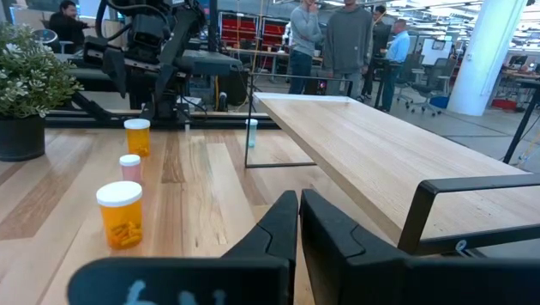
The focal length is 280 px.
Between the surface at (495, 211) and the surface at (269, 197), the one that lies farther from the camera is the surface at (269, 197).
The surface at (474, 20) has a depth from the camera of 3.685 m.
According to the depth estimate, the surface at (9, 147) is 0.463 m from the camera.
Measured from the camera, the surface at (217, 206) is 0.415 m away.
